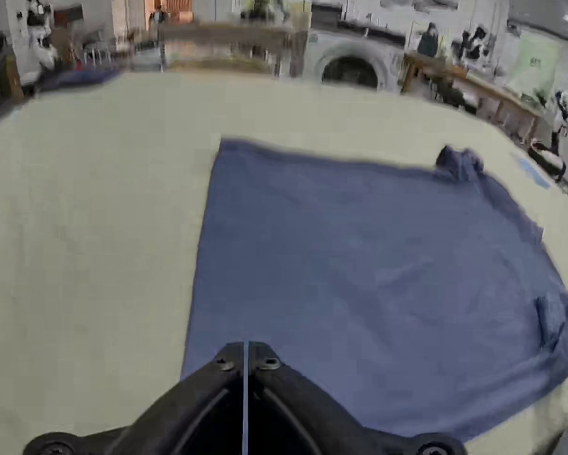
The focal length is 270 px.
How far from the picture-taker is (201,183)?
1.164ft

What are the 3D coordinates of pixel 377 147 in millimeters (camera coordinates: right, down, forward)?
(204, -168, 548)

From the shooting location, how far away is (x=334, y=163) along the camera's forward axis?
452 millimetres

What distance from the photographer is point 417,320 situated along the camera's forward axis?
10.48 inches

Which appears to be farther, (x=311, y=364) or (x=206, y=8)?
(x=206, y=8)

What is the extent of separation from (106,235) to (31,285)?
0.105m

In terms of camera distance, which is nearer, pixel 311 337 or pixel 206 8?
pixel 311 337

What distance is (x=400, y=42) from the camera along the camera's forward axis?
1258 millimetres

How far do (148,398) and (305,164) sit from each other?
1.259ft

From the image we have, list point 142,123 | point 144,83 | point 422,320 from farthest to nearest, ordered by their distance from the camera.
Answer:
point 144,83 > point 142,123 > point 422,320

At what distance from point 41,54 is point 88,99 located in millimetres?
3228

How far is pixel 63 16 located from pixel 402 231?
577.6 cm

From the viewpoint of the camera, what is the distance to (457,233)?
1.267 ft

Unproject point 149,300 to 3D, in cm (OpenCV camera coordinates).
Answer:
(-12.3, 6.9, 22.2)

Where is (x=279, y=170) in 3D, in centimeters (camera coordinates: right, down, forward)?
(-0.5, -8.7, 40.8)

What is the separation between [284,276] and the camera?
27.7 cm

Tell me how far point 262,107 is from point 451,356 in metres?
0.611

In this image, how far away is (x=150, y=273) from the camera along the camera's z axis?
0.241 m

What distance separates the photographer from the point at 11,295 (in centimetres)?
17.3

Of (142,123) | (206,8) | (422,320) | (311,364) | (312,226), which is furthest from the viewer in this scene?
(206,8)

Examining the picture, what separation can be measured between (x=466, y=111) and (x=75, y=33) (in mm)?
6348

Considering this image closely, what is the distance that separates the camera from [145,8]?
4.099 m
